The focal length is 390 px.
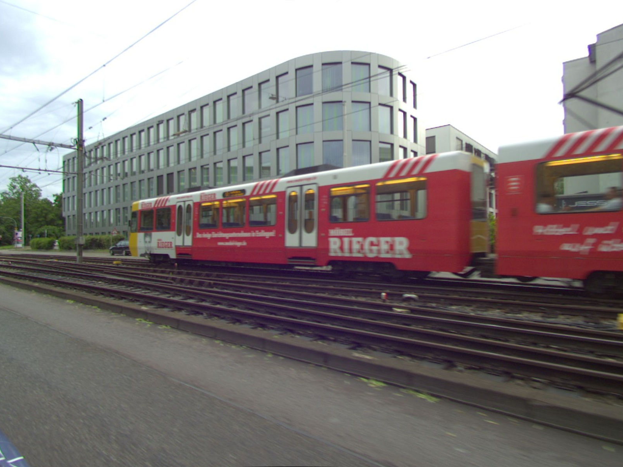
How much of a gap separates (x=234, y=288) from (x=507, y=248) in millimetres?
6909

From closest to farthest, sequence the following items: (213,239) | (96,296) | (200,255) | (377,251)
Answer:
(96,296) → (377,251) → (213,239) → (200,255)

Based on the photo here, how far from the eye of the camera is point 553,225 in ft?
27.8

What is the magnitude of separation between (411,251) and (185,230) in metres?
11.0

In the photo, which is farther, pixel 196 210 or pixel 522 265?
pixel 196 210

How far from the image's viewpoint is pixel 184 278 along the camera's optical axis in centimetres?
1264

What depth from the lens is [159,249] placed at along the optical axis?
19.0 meters

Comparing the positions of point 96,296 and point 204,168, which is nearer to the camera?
point 96,296

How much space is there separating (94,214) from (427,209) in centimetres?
6631

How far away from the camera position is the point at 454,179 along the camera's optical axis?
1210cm

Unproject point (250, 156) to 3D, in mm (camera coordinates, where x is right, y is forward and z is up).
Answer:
(-6497, 41190, 7979)

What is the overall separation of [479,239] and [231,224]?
10808mm

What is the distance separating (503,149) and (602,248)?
2.91 metres

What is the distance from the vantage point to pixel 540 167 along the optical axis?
878 centimetres

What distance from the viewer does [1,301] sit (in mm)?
9261

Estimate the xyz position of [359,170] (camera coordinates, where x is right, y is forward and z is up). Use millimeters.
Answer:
(1402, 11579, 1807)

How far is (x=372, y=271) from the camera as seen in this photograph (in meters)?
11.7

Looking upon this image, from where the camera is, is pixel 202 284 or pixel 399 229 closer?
pixel 399 229

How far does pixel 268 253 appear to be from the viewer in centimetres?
1393

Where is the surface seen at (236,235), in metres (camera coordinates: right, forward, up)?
(-2.95, 15.15, -0.07)

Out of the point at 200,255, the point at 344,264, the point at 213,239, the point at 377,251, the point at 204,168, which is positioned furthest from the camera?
the point at 204,168

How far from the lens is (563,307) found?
7.37 metres

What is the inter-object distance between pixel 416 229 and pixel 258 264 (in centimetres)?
679
